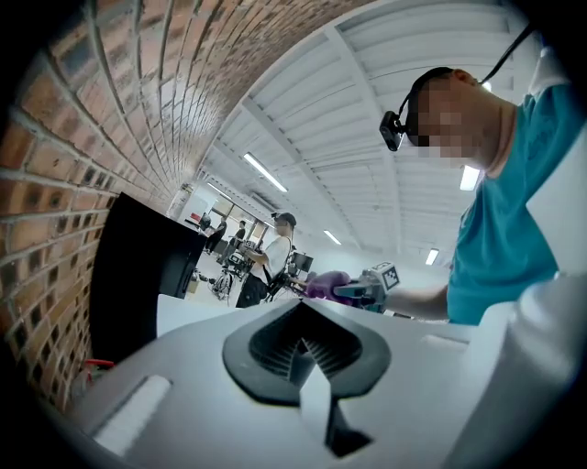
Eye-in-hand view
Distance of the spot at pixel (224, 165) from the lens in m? 3.77 metres
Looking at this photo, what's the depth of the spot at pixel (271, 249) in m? 1.25 metres
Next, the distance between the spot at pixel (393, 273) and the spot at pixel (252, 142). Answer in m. 3.17 metres
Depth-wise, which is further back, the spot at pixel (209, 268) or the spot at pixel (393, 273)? the spot at pixel (209, 268)
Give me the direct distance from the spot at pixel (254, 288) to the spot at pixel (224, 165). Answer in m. 4.11 metres
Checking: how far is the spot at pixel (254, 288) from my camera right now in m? 1.17 metres
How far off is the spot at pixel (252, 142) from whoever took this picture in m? 2.51 metres
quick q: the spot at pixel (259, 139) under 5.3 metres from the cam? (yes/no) yes
